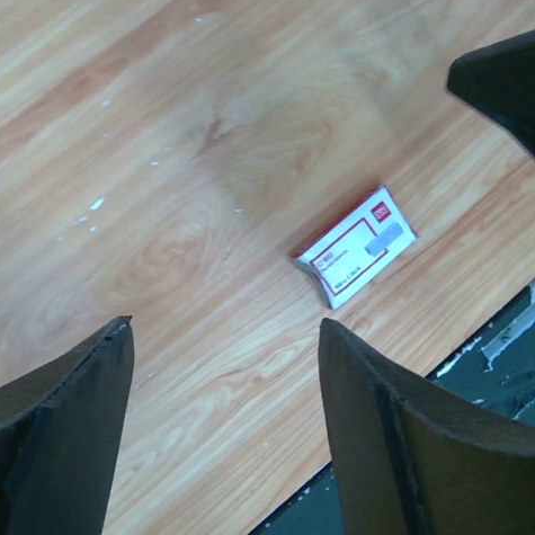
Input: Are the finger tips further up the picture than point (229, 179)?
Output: no
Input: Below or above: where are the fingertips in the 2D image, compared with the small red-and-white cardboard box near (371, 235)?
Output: below
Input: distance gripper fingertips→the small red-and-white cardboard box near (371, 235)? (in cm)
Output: approx. 16.5 cm
